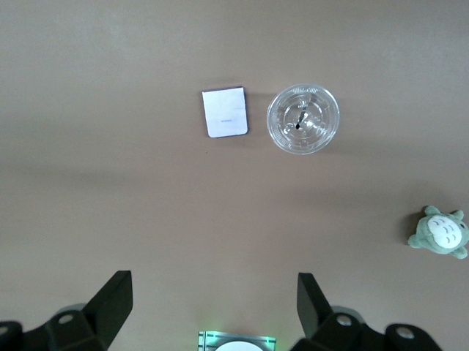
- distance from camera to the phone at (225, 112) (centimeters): 52
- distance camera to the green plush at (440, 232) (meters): 0.53
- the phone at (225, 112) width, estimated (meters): 0.08
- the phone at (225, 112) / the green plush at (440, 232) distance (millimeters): 461
